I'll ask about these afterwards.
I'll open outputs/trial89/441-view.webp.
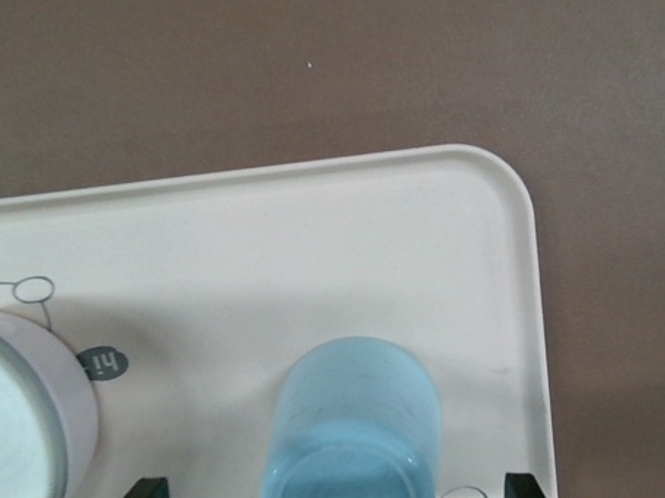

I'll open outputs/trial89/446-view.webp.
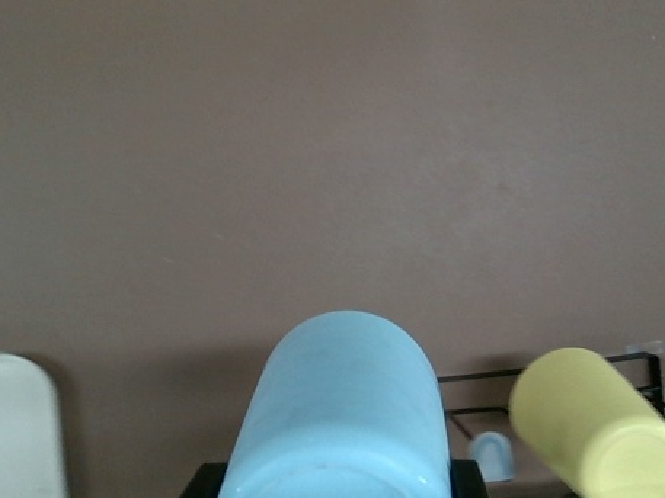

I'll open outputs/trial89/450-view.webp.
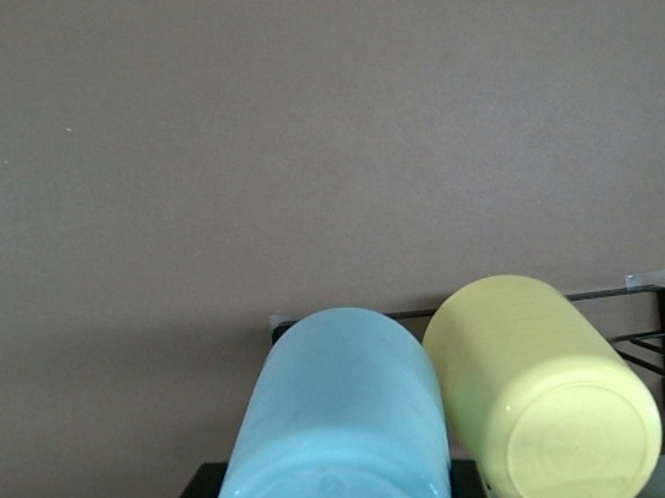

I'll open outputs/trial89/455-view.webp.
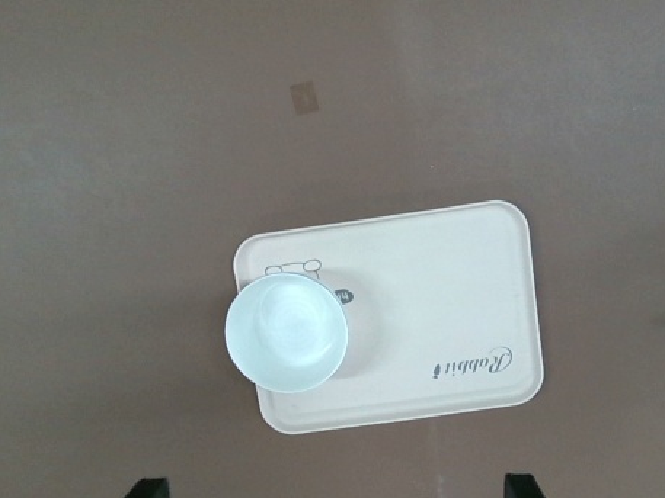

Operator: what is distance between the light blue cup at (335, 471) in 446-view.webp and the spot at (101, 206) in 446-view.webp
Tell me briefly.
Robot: About 356 mm, straight-line.
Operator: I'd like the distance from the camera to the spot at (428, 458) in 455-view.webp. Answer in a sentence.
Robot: The depth is 607 mm.
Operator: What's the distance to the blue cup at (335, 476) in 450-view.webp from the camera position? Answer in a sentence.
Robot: It's 120 mm away.
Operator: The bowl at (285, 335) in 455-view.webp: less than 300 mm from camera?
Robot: No.
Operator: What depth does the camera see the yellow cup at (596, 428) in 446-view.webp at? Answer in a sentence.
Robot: The camera is 277 mm from the yellow cup at (596, 428) in 446-view.webp.
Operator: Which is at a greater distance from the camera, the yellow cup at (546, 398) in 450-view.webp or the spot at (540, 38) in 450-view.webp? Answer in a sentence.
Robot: The spot at (540, 38) in 450-view.webp is further away.
